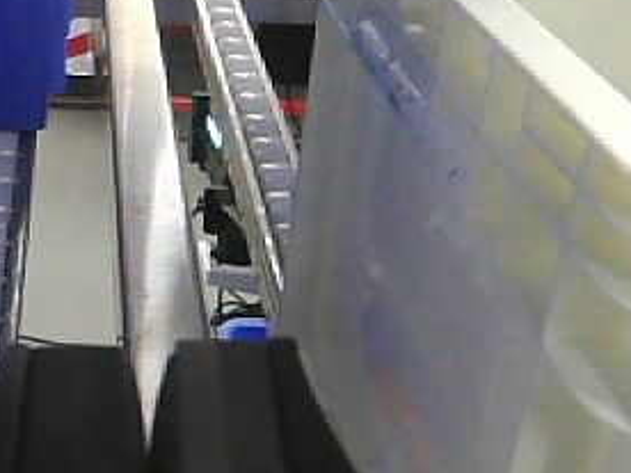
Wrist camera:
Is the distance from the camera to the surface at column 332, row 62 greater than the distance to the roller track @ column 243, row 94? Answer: Nope.
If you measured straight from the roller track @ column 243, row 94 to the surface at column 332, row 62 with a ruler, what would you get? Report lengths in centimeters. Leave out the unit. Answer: 36.4
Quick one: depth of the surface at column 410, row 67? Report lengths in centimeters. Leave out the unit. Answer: 33.9
